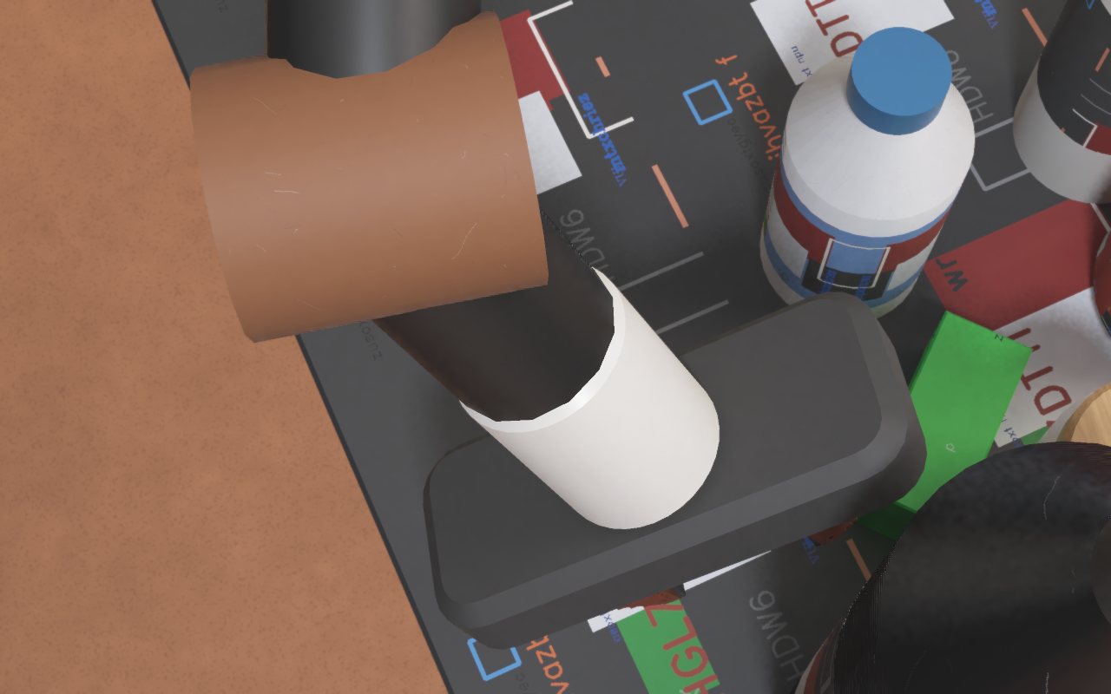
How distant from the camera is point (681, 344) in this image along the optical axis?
652mm

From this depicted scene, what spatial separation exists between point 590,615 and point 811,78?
0.671ft

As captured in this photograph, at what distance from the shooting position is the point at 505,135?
33.4cm

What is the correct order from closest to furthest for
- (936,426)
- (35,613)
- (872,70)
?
(872,70), (936,426), (35,613)

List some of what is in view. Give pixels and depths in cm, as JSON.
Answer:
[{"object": "bottle", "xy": [867, 172], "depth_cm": 55.2}]

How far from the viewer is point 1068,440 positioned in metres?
0.501

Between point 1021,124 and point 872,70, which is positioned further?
point 1021,124

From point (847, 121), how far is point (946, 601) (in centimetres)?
22.0

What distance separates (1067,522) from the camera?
1.128ft

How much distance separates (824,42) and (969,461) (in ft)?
0.622

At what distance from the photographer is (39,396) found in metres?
1.479

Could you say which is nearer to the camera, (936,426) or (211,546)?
(936,426)

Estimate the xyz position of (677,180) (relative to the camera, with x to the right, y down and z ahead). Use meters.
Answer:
(0.046, -0.064, 0.674)

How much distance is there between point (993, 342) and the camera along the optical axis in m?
0.606

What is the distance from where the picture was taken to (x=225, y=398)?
1.475 m

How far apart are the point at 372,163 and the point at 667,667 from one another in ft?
1.061

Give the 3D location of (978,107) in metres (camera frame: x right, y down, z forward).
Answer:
(0.163, -0.092, 0.681)

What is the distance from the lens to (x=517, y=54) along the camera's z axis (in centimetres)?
69.3
